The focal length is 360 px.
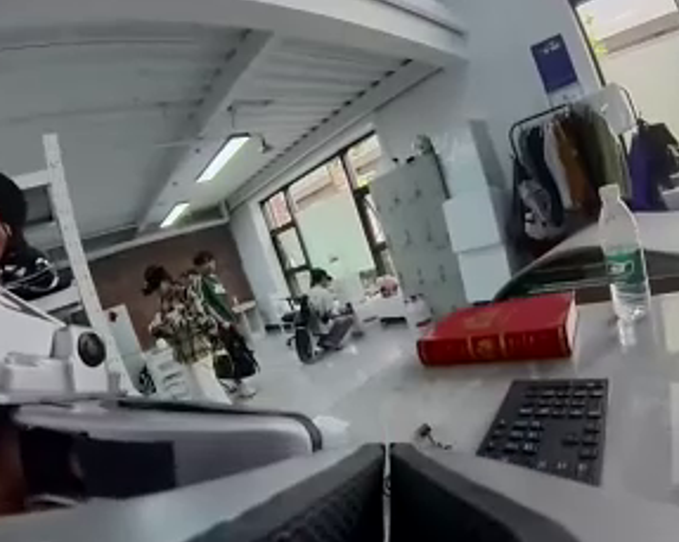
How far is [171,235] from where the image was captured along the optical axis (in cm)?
584.3

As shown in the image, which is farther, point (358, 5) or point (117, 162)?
point (117, 162)

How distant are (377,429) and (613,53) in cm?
367.6

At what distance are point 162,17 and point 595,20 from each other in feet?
11.235

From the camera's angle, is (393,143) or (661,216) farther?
(393,143)

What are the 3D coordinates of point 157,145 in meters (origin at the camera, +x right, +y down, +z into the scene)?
(-1.884, -1.271, 3.429)

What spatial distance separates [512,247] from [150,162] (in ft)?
13.157

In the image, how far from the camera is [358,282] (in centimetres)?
505.6

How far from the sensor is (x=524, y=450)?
305 mm

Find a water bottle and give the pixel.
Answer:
(623, 259)

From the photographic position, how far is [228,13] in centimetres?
166.5

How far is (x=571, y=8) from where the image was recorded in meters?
2.300

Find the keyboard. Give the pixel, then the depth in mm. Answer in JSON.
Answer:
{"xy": [552, 422], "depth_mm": 328}

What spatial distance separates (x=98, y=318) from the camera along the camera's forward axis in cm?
113.5

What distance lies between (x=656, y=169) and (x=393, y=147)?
2.757 metres

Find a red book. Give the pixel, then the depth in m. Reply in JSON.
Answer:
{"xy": [500, 332], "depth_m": 0.554}

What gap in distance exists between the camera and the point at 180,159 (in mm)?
3845

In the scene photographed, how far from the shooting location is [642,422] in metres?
0.279

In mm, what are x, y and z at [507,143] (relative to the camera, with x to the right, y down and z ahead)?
(1556, -1214, 3025)

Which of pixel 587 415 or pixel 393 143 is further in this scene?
pixel 393 143
